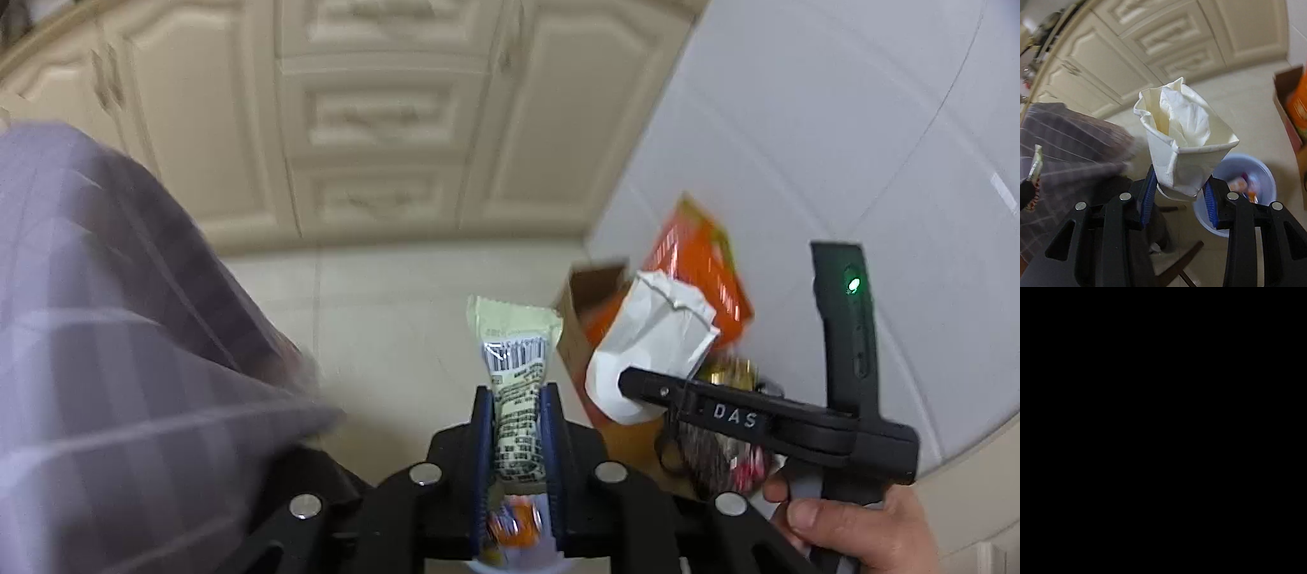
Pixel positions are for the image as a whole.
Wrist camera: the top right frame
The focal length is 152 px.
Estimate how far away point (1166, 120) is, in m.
0.085
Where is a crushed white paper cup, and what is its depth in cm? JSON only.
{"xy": [1187, 147], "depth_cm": 6.8}
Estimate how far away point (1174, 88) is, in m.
0.096
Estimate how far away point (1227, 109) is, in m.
0.787
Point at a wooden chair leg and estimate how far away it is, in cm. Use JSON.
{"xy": [1185, 258], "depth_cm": 39.7}
